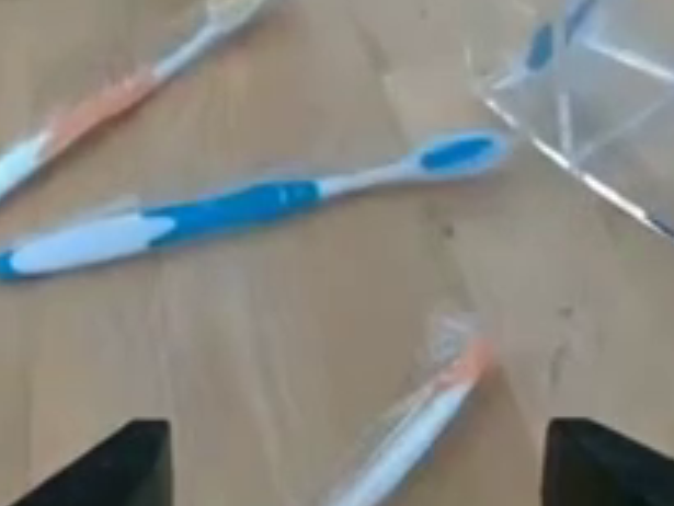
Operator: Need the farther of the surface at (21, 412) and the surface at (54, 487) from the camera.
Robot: The surface at (21, 412).
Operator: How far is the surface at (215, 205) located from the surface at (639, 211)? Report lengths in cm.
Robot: 14 centimetres.
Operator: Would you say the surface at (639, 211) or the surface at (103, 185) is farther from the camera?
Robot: The surface at (103, 185).
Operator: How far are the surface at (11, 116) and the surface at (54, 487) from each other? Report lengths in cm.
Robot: 38 centimetres.
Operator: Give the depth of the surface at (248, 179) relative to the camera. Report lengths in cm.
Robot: 38 centimetres.
